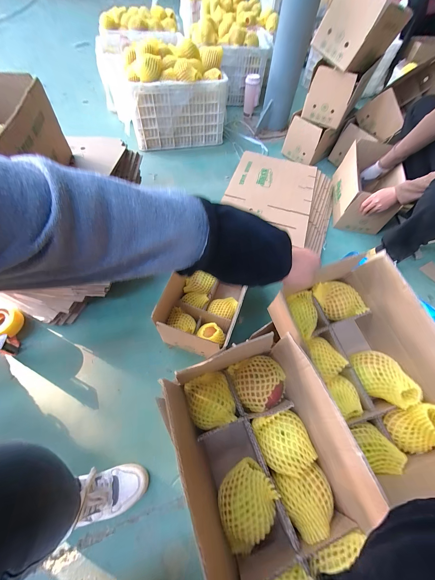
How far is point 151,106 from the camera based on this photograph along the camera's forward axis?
1.047m

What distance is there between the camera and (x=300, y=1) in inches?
40.09

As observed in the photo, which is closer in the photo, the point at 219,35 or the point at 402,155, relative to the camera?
the point at 402,155

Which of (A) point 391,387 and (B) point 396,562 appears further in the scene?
(A) point 391,387

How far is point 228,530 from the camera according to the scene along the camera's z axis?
1.105 feet

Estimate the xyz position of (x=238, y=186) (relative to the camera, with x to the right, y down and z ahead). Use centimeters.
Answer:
(9.2, -46.3, 100.0)

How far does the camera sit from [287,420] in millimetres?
386

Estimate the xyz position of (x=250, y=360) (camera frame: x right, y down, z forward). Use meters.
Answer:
(0.064, 0.136, 0.431)

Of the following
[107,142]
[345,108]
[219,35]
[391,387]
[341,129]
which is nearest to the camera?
[391,387]

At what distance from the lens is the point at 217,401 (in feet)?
1.260

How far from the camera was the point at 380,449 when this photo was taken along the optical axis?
15.69 inches

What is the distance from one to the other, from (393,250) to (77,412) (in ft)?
3.801

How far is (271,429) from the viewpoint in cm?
37.9

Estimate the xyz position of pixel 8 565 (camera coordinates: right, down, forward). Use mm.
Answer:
(-195, 256, 208)

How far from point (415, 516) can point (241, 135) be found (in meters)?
1.600

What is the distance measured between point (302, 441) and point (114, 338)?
1.940ft

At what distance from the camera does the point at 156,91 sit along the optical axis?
1.047m

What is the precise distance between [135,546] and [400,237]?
3.659 feet

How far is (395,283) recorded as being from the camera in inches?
15.26

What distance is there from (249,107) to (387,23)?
33.05 inches

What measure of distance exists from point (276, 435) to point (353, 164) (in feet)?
3.749

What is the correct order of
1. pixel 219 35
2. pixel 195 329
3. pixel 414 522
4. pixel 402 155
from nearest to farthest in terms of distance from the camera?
pixel 414 522, pixel 195 329, pixel 402 155, pixel 219 35
